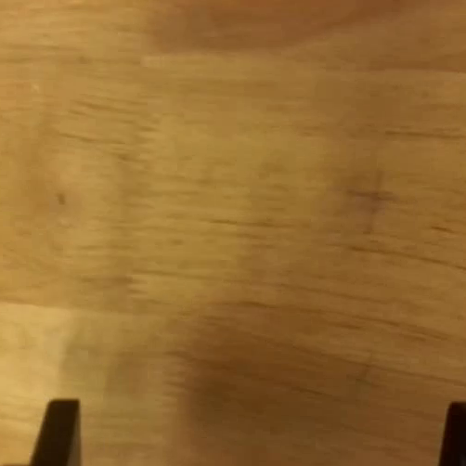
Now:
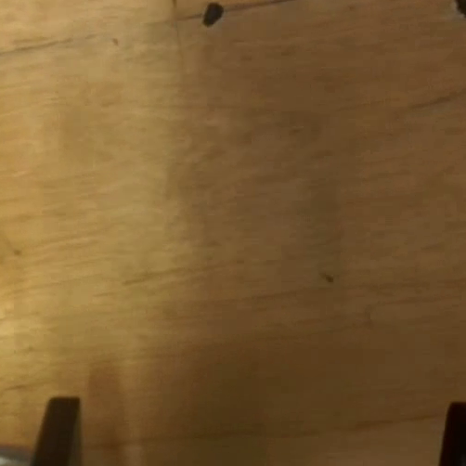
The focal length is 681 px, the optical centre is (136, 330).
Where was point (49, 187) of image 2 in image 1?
out of view
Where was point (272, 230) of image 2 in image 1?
out of view
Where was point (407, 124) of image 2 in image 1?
out of view
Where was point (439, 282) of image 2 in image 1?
out of view
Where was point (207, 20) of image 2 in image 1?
out of view
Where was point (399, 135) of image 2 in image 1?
out of view
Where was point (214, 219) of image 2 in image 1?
out of view
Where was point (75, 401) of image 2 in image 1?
on the gripper
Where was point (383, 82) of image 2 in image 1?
out of view
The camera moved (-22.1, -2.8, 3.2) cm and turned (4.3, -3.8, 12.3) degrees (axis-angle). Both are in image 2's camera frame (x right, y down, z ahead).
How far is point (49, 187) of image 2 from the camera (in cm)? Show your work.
Match in image 1: out of view, so can't triangulate
Depth ≈ 20.2 cm
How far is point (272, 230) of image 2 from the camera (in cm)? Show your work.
Match in image 1: out of view, so can't triangulate
Depth ≈ 19.5 cm
